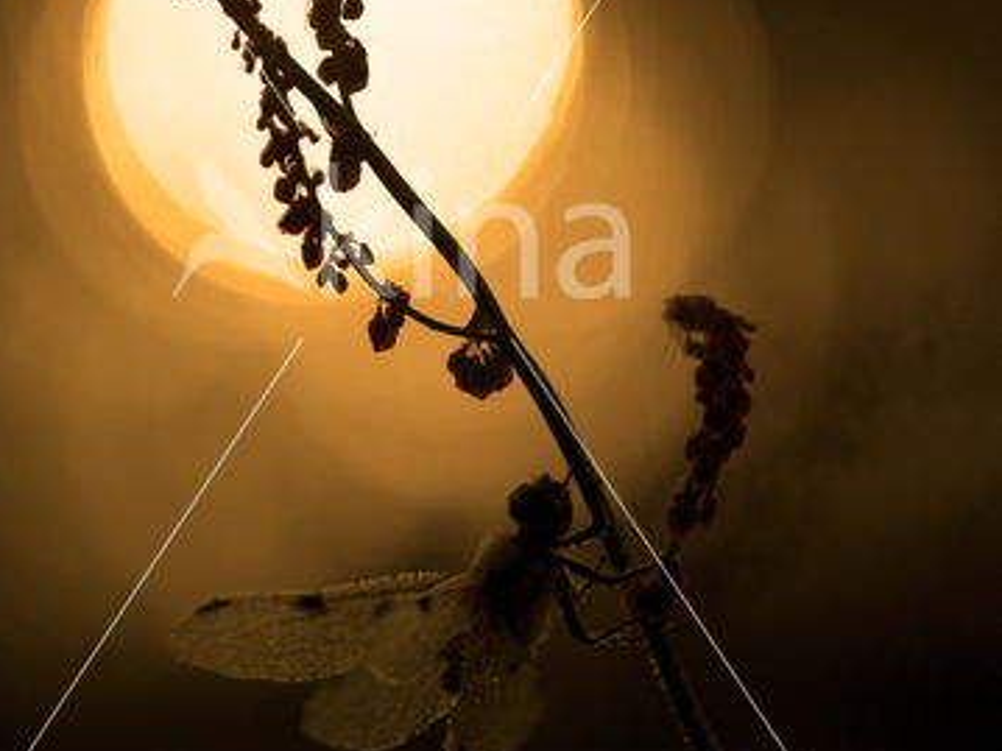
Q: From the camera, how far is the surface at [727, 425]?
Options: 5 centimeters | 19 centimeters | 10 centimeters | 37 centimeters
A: 19 centimeters
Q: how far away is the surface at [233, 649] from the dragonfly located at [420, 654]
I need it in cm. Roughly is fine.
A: 2 centimeters.
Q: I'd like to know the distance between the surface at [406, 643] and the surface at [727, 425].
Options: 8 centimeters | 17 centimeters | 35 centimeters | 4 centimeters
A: 4 centimeters
